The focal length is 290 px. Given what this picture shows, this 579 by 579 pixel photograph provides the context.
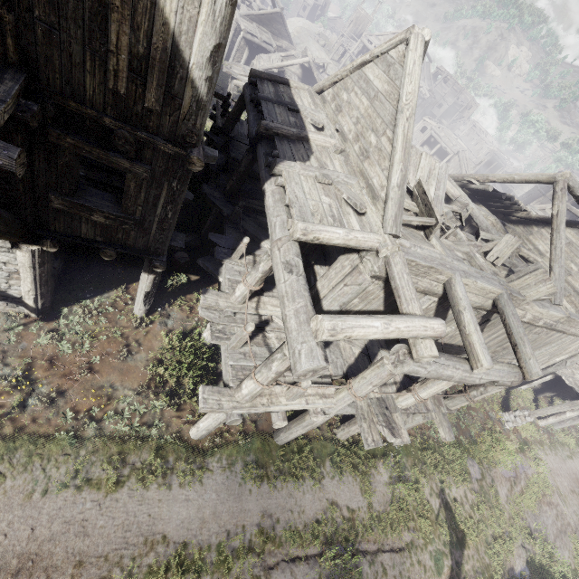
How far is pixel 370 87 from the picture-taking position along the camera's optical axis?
8.41 m

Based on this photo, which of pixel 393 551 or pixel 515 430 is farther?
pixel 515 430

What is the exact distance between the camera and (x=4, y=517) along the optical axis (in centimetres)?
512

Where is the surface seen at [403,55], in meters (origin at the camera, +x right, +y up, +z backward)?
(2.90, 5.98, -7.41)

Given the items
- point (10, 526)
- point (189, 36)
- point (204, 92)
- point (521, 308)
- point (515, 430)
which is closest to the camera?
point (189, 36)

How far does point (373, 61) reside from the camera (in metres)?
8.55

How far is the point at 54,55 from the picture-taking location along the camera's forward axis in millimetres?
3535

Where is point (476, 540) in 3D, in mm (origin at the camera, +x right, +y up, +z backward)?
(6488, -8719, -10055)

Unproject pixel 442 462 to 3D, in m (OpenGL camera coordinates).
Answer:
(5.94, -6.71, -11.22)

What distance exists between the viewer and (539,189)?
38.0 m

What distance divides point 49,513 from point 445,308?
10.3 metres

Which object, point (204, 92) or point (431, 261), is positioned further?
point (431, 261)

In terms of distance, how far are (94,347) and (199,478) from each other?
13.7 feet

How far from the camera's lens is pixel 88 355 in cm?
729

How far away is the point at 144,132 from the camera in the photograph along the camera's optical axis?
14.4ft

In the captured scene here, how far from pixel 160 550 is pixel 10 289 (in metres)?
6.35

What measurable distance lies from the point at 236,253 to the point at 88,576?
713 centimetres

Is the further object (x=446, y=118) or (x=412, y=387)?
(x=446, y=118)

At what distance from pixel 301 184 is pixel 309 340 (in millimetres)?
4203

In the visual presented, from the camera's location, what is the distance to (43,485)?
5586 mm

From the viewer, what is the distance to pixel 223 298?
7266 mm

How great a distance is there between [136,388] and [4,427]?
243 centimetres

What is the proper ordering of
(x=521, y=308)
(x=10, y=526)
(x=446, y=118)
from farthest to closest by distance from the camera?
(x=446, y=118) > (x=521, y=308) > (x=10, y=526)
